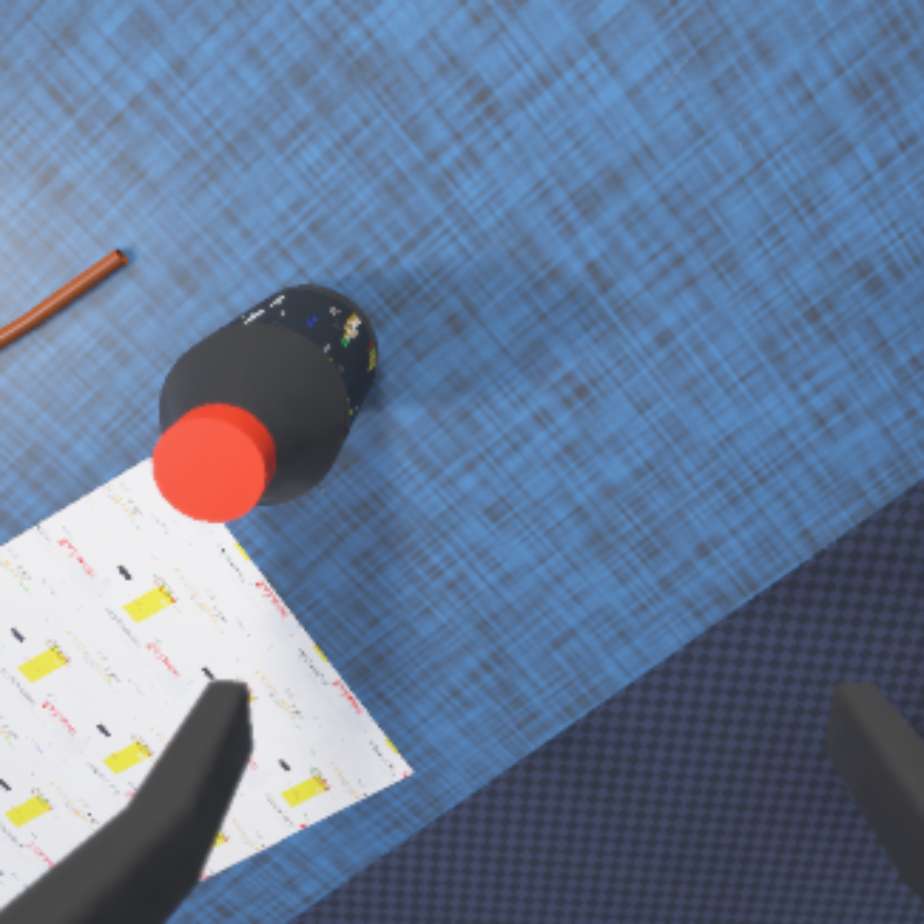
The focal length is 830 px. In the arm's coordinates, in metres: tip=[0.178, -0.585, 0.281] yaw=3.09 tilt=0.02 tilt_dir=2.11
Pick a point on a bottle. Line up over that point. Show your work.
Bottle: at (262, 405)
Spot straight below the gripper: (500, 366)
Offset right in the picture ≈ -0.072 m
Offset up in the picture ≈ 0.019 m (measured parallel to the ground, though from here the point appears below the landing spot)
Picture right, in the arm's axes = (cos(yaw), sin(yaw)) = (cos(3.09), sin(3.09)) = (-0.999, 0.052)
Picture up, in the arm's axes = (-sin(yaw), cos(yaw)) = (-0.052, -0.999)
Move = offset right · picture right + offset up · picture up = -0.072 · (-0.999, 0.052) + 0.019 · (-0.052, -0.999) = (0.071, -0.023) m
Goal = tip + move = (0.178, -0.585) + (0.071, -0.023) = (0.249, -0.608) m
Length of the move = √(0.071² + (-0.023)²) = 0.075 m
Lined up before moving (within 0.02 m)? 0.075 ≥ 0.02, so no
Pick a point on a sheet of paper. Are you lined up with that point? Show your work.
Sheet of paper: at (55, 712)
Spot straight below the gripper: (500, 366)
Offset right in the picture ≈ -0.221 m
Offset up in the picture ≈ -0.179 m
Picture right, in the arm's axes = (cos(yaw), sin(yaw)) = (cos(3.09), sin(3.09)) = (-0.999, 0.052)
Picture up, in the arm's axes = (-sin(yaw), cos(yaw)) = (-0.052, -0.999)
Move = offset right · picture right + offset up · picture up = -0.221 · (-0.999, 0.052) + (-0.179) · (-0.052, -0.999) = (0.230, 0.167) m
Goal = tip + move = (0.178, -0.585) + (0.230, 0.167) = (0.408, -0.418) m
Length of the move = √(0.230² + 0.167²) = 0.284 m
Lined up (within 0.02 m)? 0.284 ≥ 0.02, so no
